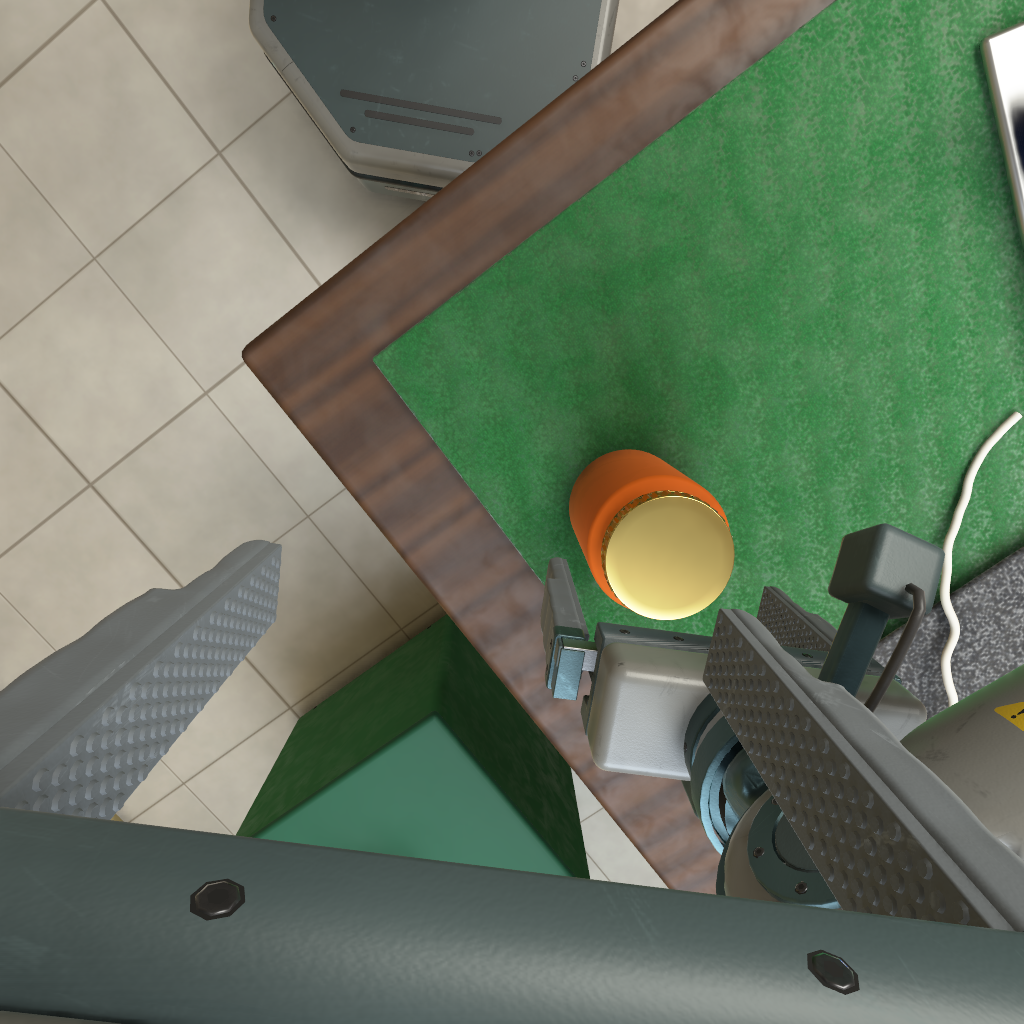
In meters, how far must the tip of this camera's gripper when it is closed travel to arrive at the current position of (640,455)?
0.43

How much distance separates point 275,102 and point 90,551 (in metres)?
0.98

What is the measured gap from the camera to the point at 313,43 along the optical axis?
3.414ft

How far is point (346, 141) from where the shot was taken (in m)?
1.07

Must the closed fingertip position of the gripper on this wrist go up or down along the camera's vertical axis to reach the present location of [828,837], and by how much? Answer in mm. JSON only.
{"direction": "down", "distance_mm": 32}

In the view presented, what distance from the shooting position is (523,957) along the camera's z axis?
6.3cm

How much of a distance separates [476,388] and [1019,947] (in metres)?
0.60

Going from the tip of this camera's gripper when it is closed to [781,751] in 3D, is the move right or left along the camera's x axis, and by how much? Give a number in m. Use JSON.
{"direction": "right", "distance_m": 0.065}

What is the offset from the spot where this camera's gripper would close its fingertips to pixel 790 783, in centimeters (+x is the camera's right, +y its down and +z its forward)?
(6.4, 2.8, -5.6)

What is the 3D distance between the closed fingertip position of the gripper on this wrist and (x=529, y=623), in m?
0.50

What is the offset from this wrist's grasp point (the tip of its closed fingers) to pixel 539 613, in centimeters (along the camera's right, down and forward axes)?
(3.2, 7.2, 49.5)

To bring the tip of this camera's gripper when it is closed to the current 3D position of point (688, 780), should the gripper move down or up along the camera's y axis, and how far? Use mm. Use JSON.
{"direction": "down", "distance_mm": 78}

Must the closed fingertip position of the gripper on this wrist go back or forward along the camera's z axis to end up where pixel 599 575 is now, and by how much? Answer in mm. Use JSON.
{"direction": "forward", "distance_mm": 320}

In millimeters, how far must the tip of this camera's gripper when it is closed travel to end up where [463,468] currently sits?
460

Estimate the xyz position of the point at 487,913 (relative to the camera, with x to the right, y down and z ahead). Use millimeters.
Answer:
(-2, 39, 67)

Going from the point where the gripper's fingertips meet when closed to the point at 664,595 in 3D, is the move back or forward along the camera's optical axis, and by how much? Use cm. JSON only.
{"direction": "forward", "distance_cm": 29.4}

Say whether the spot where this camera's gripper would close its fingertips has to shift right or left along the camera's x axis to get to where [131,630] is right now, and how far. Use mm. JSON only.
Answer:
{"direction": "left", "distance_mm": 69}

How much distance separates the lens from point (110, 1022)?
0.172 ft

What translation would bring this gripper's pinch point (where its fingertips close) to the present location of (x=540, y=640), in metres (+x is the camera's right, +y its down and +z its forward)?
(0.033, 0.101, 0.501)

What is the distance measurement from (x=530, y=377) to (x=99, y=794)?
561 mm
